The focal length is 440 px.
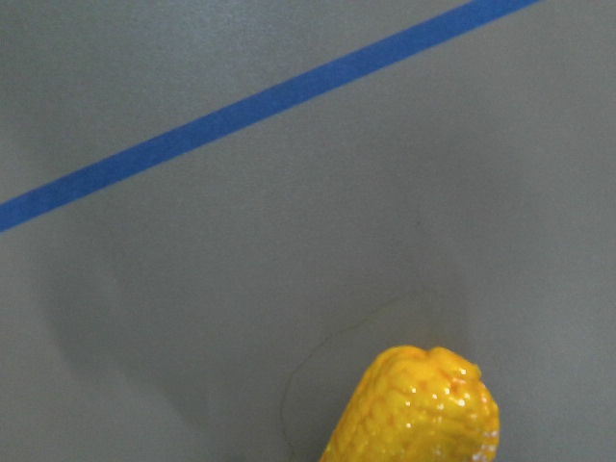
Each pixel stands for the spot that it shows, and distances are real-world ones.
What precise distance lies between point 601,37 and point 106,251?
0.211 m

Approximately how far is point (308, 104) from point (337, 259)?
0.202ft

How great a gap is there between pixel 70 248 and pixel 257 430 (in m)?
0.104

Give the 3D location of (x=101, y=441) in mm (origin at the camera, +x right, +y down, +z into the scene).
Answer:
(-83, 85, 178)

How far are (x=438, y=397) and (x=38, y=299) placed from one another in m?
0.154

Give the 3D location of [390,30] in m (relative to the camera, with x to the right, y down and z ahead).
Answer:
(0.032, -0.077, 0.171)

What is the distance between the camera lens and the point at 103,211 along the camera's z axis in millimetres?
173

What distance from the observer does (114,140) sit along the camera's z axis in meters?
0.172

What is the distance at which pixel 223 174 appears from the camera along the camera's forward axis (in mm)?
173

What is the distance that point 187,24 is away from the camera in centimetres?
17.0

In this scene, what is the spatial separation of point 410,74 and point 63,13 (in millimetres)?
135

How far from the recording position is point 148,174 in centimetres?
17.3

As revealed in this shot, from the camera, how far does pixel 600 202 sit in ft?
0.578

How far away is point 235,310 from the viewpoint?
176 millimetres

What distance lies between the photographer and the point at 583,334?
0.179 meters

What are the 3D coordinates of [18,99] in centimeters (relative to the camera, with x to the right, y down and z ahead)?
(-11.1, -5.0, 17.0)

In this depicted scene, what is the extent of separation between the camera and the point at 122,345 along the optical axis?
17.6 centimetres

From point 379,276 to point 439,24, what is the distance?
0.330 ft
